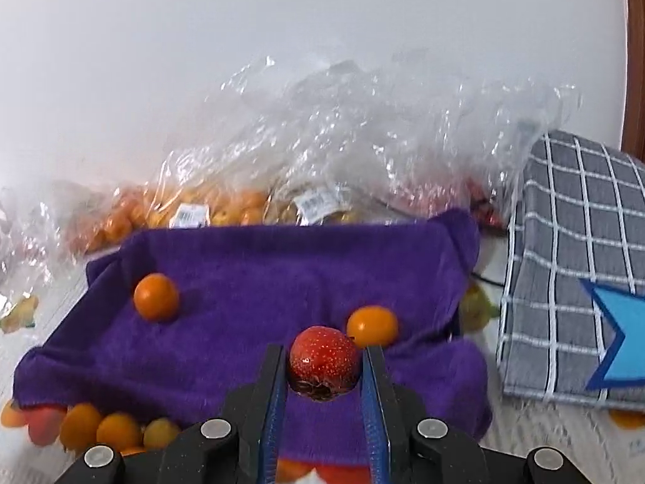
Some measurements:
Estimate the distance that separates the blue star @ (629, 295) and the small red speckled fruit @ (323, 362).
28.7 cm
need width of the small red speckled fruit
2.1 cm
Compare the small red speckled fruit with the blue star: which one is closer to the camera?
The small red speckled fruit
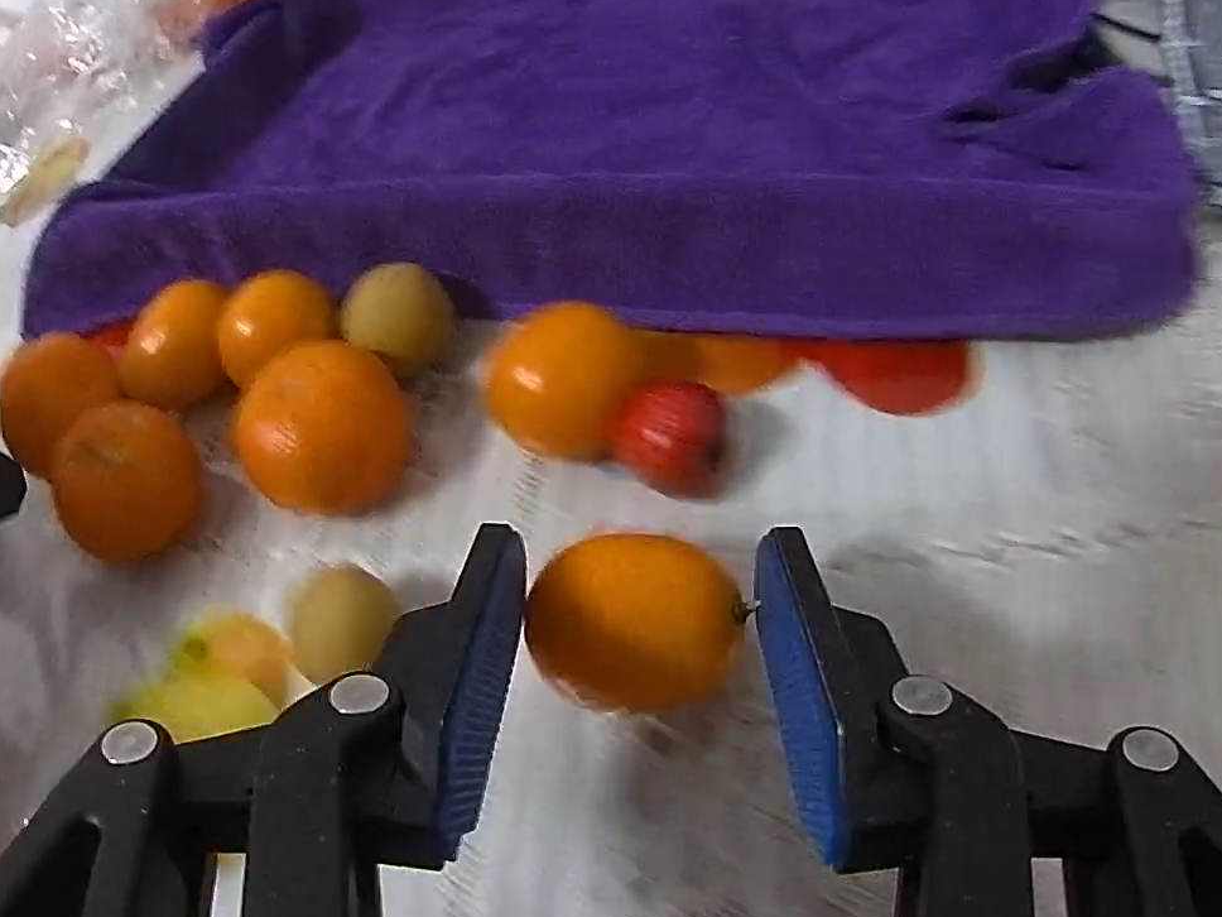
Estimate the distance that separates the small red apple @ (670, 438) and the purple towel @ (652, 123).
12.7 cm
need width of the small red apple
2.1 cm
Compare the purple towel with the small red apple: which one is closer to the camera?
The small red apple
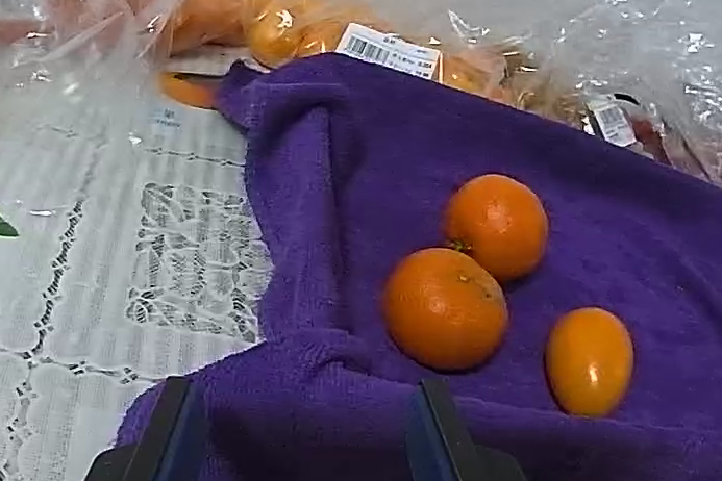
need width of one of the oranges
4.2 cm
